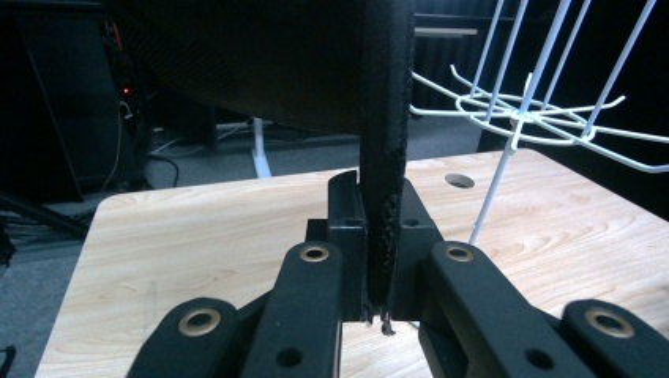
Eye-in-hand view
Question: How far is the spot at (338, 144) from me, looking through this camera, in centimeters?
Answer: Close to 212.3cm.

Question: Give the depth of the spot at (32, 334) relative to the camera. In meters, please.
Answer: Approximately 0.936m.

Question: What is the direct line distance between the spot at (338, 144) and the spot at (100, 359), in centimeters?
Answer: Best guess: 189.9cm.

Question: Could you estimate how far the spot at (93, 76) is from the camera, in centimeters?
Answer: Around 123.7cm.

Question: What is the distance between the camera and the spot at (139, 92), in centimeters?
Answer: That's 167.7cm.

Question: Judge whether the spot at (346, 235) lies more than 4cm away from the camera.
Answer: yep

